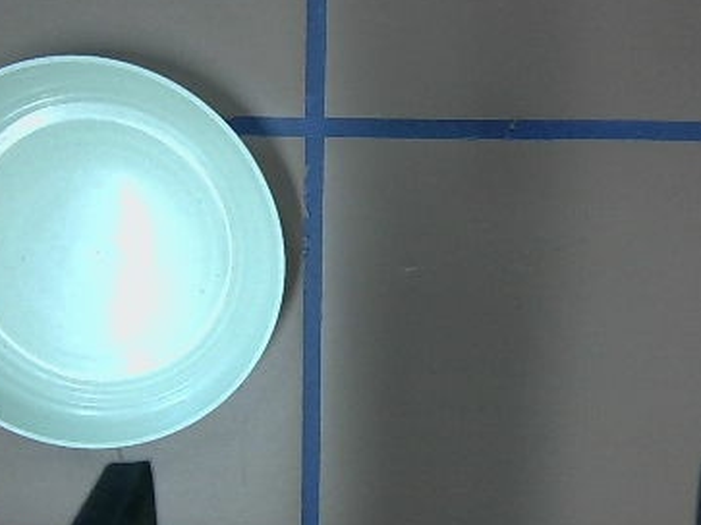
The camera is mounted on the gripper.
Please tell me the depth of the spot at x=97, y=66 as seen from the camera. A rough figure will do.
434 millimeters

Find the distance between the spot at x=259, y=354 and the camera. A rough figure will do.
454 millimeters

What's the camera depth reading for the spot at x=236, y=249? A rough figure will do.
461 millimeters

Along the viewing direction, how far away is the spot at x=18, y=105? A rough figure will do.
444 millimeters

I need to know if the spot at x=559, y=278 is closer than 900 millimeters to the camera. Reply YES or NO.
YES

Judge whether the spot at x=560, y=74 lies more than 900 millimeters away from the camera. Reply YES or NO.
NO

